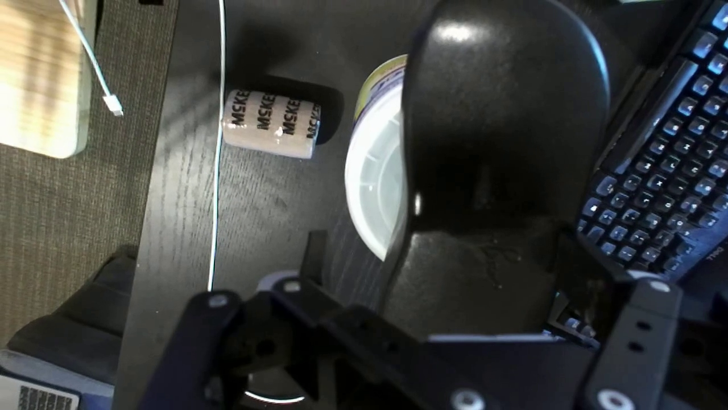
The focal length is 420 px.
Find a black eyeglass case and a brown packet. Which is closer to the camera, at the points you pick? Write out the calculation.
Black eyeglass case: pixel (500, 113), depth ≈ 14.1 cm
Brown packet: pixel (273, 123), depth ≈ 35.1 cm
Depths: 14.1 < 35.1
Answer: black eyeglass case
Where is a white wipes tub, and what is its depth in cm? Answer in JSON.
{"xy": [372, 170], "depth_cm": 18.9}
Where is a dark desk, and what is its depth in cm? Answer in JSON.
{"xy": [273, 210], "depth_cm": 43.6}
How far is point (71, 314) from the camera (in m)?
1.046
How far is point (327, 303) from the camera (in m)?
0.108
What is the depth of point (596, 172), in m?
0.397
